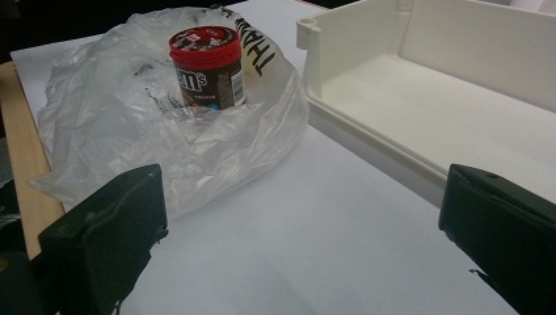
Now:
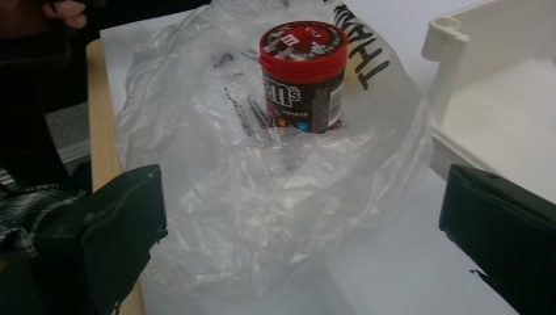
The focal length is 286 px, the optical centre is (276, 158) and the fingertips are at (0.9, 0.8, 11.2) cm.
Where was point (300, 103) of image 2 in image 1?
[207, 86]
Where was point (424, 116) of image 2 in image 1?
[294, 81]
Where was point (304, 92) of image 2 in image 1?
[209, 77]
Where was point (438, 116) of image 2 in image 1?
[315, 90]
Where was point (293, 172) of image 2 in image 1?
[203, 133]
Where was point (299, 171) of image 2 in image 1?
[208, 130]
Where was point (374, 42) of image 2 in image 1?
[264, 41]
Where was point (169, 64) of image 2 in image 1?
[90, 66]
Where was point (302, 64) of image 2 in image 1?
[203, 54]
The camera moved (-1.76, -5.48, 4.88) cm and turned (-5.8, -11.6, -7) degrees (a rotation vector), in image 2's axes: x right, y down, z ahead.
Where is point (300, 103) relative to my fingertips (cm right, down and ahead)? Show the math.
Match in image 1: (207, 86)
Lens distortion: small
With the camera's turn undone = (207, 86) rotated by (5.8, 11.6, 7) degrees = (276, 52)
Shift in y = 52 - 103 = -51 px
Pixels from centre = 52 - 158 = -106 px
Depth = (focal length * move down - pixels from centre * move ahead) / shift = (286 * (-5.48) - (-106) * 4.88) / (-51) = (-1567.28 - (-517.28)) / (-51) = -1050 / (-51) = 20.6 cm
Right of the camera = (x - centre x) * depth / focal length = (300 - 276) * 20.6 / 286 = 1.7 cm
Down from the camera = (y - centre y) * depth / focal length = (103 - 158) * 20.6 / 286 = -4.0 cm
From the fingertips = (right, down, depth) - fingertips = (1.7, -4.0, 20.6) - (0.9, 0.8, 11.2) = (0.8, -4.8, 9.4) cm
If I closed now, would that point be between the fingertips? no
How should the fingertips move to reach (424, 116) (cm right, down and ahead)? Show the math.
Match in image 1: (294, 81)
Lens distortion: small
With the camera's turn undone = (294, 81) rotated by (5.8, 11.6, 7) degrees = (367, 52)
Shift in y = 52 - 116 = -64 px
Pixels from centre = 52 - 158 = -106 px
Depth = (focal length * move down - pixels from centre * move ahead) / shift = (286 * (-5.48) - (-106) * 4.88) / (-64) = (-1567.28 - (-517.28)) / (-64) = -1050 / (-64) = 16.4 cm
Right of the camera = (x - centre x) * depth / focal length = (424 - 276) * 16.4 / 286 = 8.5 cm
Down from the camera = (y - centre y) * depth / focal length = (116 - 158) * 16.4 / 286 = -2.4 cm
From the fingertips = (right, down, depth) - fingertips = (8.5, -2.4, 16.4) - (0.9, 0.8, 11.2) = (7.6, -3.2, 5.2) cm
If I closed now, would that point be between the fingertips? no
